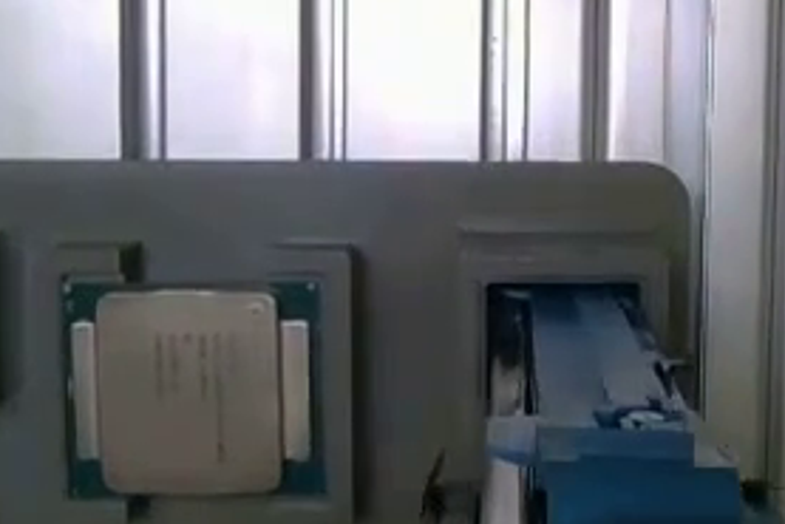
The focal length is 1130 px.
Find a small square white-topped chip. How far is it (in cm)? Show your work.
Pixel: (188, 358)
Opposite edges: (185, 289), (191, 493)
Size in the image = sqrt((191 - 185)**2 + (493 - 289)**2) = 204 px
Actual size ~ 4.2 cm
Distance = focal length * actual size / size in the image = 1130 * 4.2 / 204 = 23.3 cm
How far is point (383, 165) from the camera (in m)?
0.239
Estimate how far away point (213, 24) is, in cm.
24.4
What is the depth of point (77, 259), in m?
0.232
